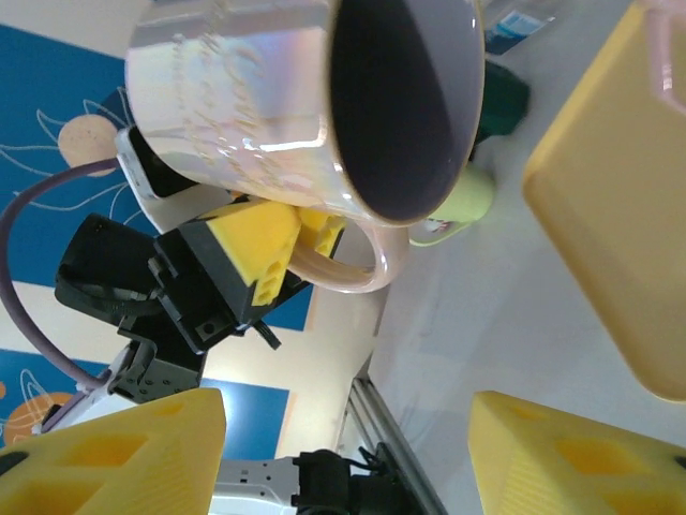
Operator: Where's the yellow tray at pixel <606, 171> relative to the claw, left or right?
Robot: right
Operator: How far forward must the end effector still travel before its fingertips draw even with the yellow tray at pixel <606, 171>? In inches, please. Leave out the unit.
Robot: 11
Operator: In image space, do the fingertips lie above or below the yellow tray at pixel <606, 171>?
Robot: below
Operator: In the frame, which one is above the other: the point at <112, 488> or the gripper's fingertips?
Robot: the gripper's fingertips
